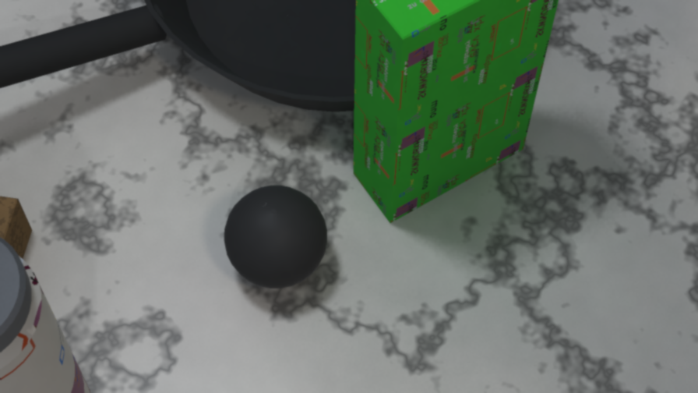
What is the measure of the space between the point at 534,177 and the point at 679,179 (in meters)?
0.081

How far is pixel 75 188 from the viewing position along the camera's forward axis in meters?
0.685

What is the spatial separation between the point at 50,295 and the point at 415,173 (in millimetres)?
203

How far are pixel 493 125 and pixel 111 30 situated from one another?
0.215 meters

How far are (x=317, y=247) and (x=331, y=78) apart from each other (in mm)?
133

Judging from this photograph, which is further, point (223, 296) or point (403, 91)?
point (223, 296)

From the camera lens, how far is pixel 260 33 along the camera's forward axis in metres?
0.735

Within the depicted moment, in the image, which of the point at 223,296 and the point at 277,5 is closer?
the point at 223,296

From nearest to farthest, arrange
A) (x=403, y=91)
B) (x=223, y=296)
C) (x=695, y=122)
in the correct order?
(x=403, y=91), (x=223, y=296), (x=695, y=122)

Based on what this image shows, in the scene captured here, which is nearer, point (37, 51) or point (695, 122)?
point (37, 51)

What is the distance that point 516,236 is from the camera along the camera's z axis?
67.2 centimetres

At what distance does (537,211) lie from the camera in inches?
26.75

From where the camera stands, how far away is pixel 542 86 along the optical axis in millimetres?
721

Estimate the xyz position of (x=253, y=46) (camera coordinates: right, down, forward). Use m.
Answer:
(-0.056, -0.088, 0.730)

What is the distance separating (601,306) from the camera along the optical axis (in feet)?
2.135

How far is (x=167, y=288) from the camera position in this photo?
655 mm

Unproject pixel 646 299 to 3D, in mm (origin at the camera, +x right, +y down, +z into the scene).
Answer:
(157, 54, 653)

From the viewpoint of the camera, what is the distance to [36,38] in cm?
66.7

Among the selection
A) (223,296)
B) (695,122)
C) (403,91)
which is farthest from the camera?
(695,122)

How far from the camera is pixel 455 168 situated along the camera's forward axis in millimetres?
666

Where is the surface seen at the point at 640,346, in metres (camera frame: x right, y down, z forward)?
(0.151, 0.077, 0.640)

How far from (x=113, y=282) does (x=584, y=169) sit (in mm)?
267

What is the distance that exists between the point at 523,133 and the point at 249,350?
19.2cm
